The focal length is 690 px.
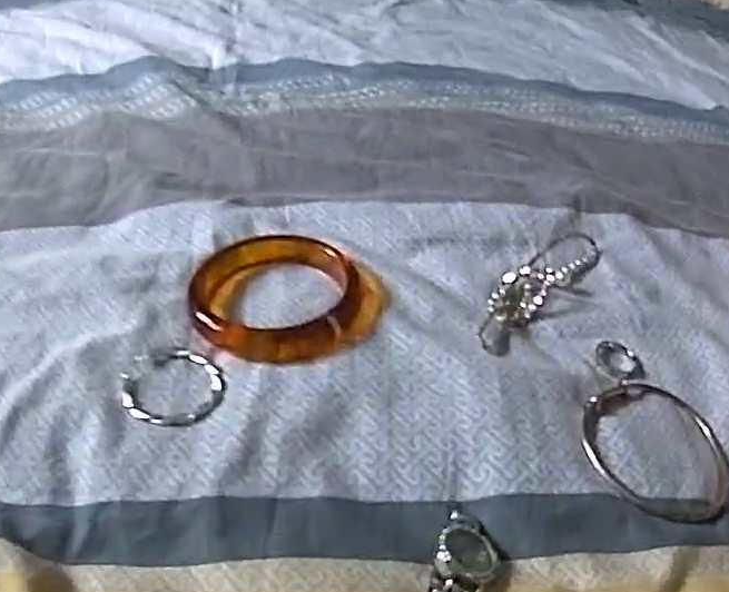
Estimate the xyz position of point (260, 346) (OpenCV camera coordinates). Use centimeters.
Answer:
(-4.2, 2.0, 27.5)

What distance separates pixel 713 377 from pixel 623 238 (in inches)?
3.87

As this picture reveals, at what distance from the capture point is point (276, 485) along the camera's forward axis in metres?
0.229

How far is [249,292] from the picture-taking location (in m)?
0.305

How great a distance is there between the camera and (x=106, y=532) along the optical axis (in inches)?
8.32

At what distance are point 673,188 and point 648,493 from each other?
26.6 cm

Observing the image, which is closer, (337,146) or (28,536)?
(28,536)

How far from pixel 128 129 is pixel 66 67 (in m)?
0.187

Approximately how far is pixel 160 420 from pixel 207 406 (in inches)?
0.74

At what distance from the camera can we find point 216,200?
0.369 meters

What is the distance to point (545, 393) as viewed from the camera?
26.5 centimetres

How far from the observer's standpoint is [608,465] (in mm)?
241

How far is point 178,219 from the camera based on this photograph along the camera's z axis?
0.349 m

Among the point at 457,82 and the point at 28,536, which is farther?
the point at 457,82

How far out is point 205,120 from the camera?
455mm

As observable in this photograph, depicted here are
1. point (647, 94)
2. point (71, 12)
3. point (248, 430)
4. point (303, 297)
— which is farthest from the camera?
point (71, 12)

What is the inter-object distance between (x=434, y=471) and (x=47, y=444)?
14.7cm

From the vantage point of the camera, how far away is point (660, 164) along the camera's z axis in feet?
1.495

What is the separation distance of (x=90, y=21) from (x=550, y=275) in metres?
0.608

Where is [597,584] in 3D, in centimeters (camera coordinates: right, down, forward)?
(7.9, 9.2, 20.3)

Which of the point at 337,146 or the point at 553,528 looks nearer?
the point at 553,528

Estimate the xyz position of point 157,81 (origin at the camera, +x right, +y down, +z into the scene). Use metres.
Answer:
(-0.160, -0.179, 0.514)

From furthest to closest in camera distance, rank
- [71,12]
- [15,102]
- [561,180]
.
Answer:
[71,12] > [15,102] > [561,180]
